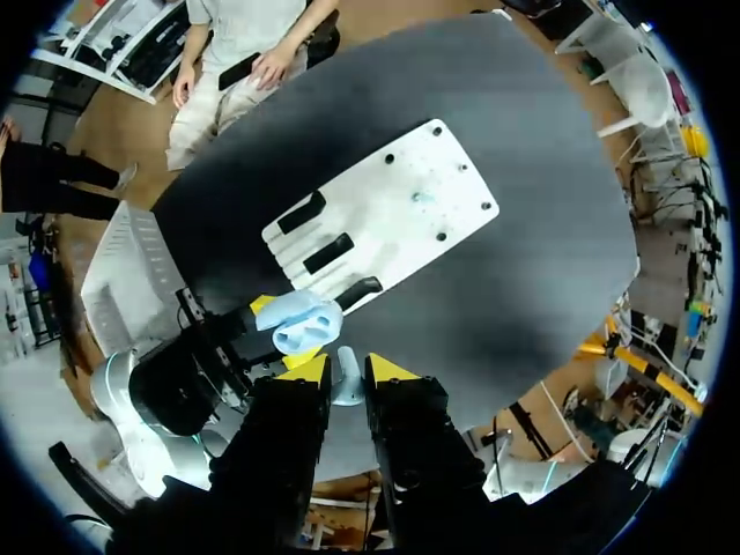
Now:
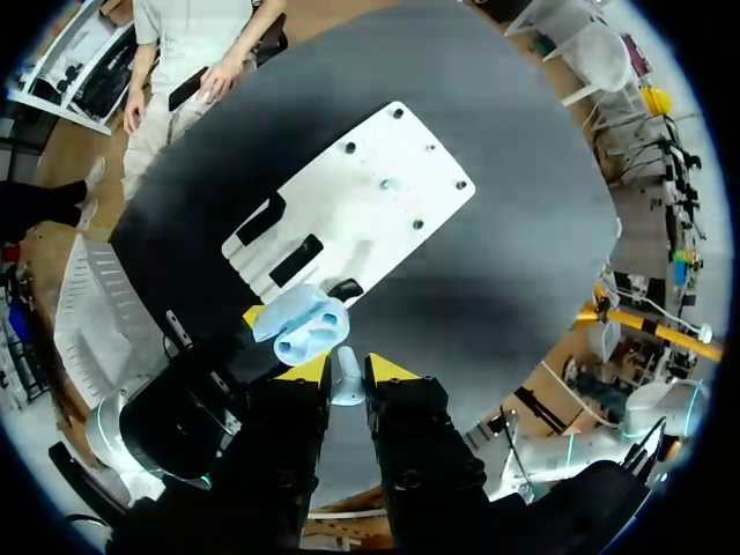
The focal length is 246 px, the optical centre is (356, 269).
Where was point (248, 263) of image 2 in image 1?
[284, 248]
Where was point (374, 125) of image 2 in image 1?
[413, 140]
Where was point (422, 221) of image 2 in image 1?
[445, 234]
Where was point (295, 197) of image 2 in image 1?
[334, 196]
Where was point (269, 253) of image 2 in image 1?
[305, 243]
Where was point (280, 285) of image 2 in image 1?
[311, 272]
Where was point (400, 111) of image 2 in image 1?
[439, 129]
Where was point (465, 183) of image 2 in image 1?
[490, 204]
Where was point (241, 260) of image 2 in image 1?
[278, 246]
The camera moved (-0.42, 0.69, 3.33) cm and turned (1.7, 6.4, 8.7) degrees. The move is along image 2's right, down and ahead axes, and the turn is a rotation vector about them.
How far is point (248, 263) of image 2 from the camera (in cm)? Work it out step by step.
In image 1: (284, 248)
Lens distortion: too large to triangulate
Estimated depth: about 27.3 cm
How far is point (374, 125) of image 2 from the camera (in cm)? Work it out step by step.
In image 1: (413, 140)
Lens distortion: too large to triangulate
Estimated depth: about 26.5 cm
